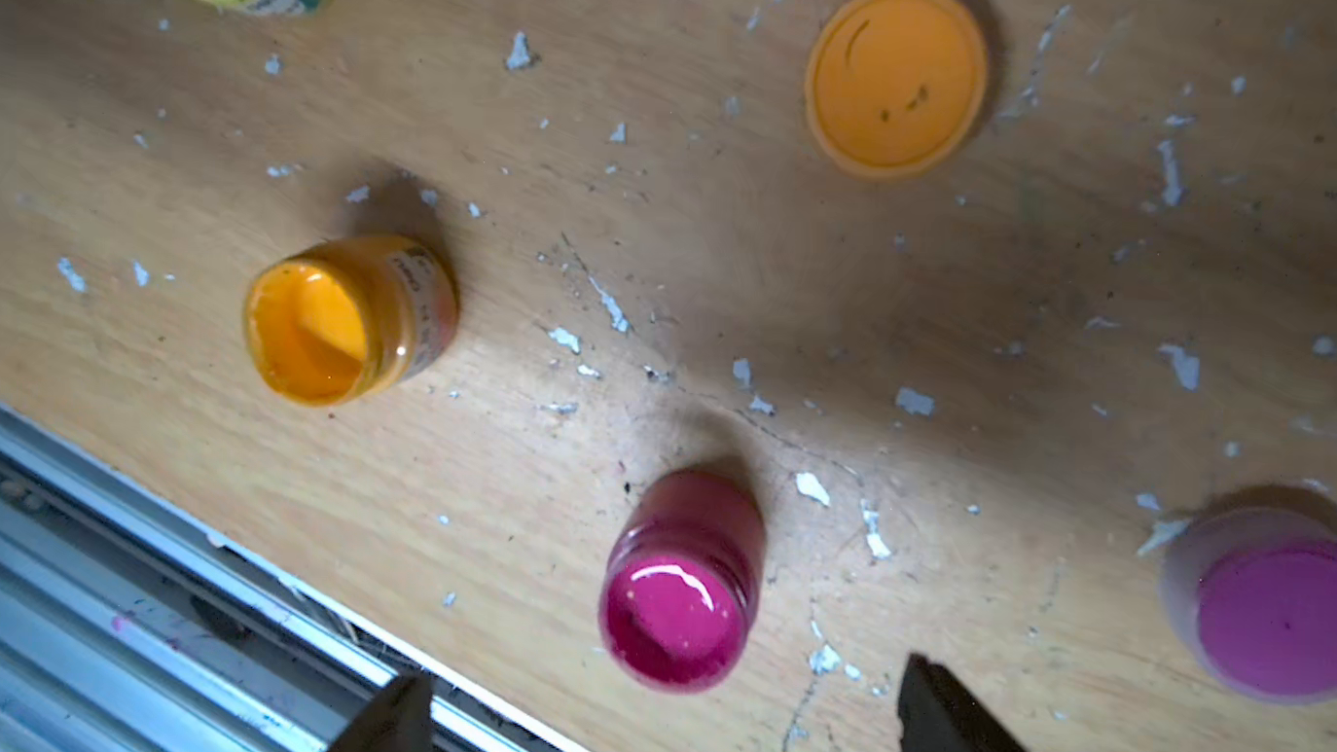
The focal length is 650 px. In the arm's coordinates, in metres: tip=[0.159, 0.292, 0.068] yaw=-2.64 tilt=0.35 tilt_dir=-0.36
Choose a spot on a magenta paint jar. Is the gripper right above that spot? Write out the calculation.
Magenta paint jar: pixel (681, 588)
Going straight down, the gripper lands at: (695, 573)
Error right in the image ≈ -0.003 m
Error up in the image ≈ -0.004 m
Image right, in the arm's axes = (cos(yaw), sin(yaw)) = (cos(-2.64), sin(-2.64)) = (-0.877, -0.481)
Image up, in the arm's axes = (-sin(yaw), cos(yaw)) = (0.481, -0.877)
Move = error right × image right + error up × image up = -0.003 × (-0.877, -0.481) + (-0.004) × (0.481, -0.877) = (0.001, 0.005) m
Goal = tip + move = (0.159, 0.292) + (0.001, 0.005) = (0.160, 0.297) m
Distance to move = √(0.001² + 0.005²) = 0.005 m
Lined up (within 0.02 m)? 0.005 < 0.02, so yes
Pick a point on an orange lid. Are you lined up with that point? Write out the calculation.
Orange lid: pixel (902, 53)
Going straight down, the gripper lands at: (695, 573)
Error right in the image ≈ 0.033 m
Error up in the image ≈ 0.091 m
Image right, in the arm's axes = (cos(yaw), sin(yaw)) = (cos(-2.64), sin(-2.64)) = (-0.877, -0.481)
Image up, in the arm's axes = (-sin(yaw), cos(yaw)) = (0.481, -0.877)
Move = error right × image right + error up × image up = 0.033 × (-0.877, -0.481) + 0.091 × (0.481, -0.877) = (0.015, -0.096) m
Goal = tip + move = (0.159, 0.292) + (0.015, -0.096) = (0.174, 0.196) m
Distance to move = √(0.015² + (-0.096)²) = 0.097 m
Lined up (within 0.02 m)? 0.097 ≥ 0.02, so no
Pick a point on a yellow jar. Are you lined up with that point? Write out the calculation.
Yellow jar: pixel (350, 311)
Going straight down, the gripper lands at: (695, 573)
Error right in the image ≈ -0.073 m
Error up in the image ≈ 0.045 m
Image right, in the arm's axes = (cos(yaw), sin(yaw)) = (cos(-2.64), sin(-2.64)) = (-0.877, -0.481)
Image up, in the arm's axes = (-sin(yaw), cos(yaw)) = (0.481, -0.877)
Move = error right × image right + error up × image up = -0.073 × (-0.877, -0.481) + 0.045 × (0.481, -0.877) = (0.086, -0.004) m
Goal = tip + move = (0.159, 0.292) + (0.086, -0.004) = (0.245, 0.288) m
Distance to move = √(0.086² + (-0.004)²) = 0.086 m
Lined up (within 0.02 m)? 0.086 ≥ 0.02, so no
